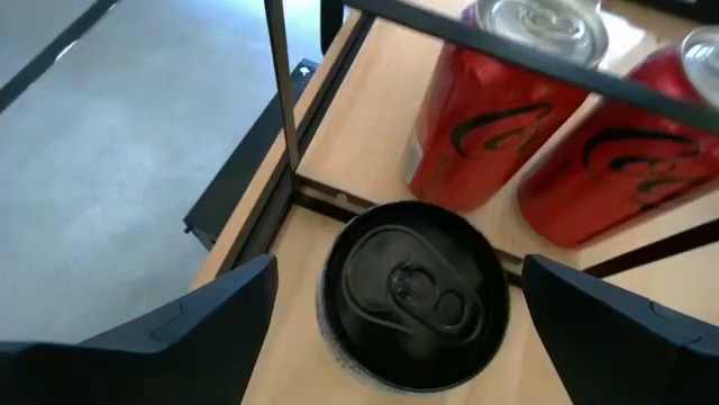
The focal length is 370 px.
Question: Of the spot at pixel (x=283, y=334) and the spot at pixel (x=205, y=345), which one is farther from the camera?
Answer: The spot at pixel (x=283, y=334)

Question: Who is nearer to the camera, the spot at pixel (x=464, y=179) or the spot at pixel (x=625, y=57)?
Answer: The spot at pixel (x=464, y=179)

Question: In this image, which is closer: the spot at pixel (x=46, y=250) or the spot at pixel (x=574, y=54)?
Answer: The spot at pixel (x=574, y=54)

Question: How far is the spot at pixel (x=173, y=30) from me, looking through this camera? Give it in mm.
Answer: 1486 mm

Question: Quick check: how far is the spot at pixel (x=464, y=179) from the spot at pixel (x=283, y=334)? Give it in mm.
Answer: 151 mm

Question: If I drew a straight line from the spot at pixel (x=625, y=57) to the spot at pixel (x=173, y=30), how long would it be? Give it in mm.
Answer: 1625 mm

